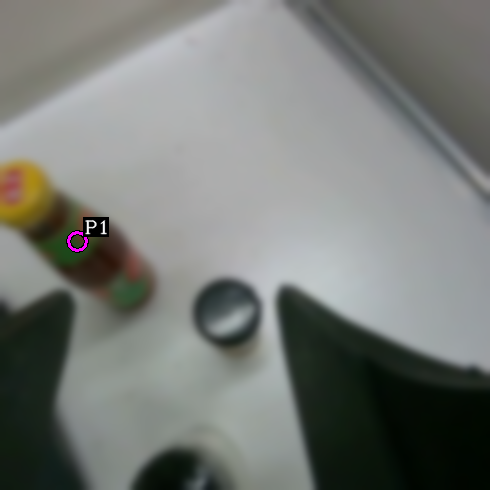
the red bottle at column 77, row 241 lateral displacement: Left: 2 in
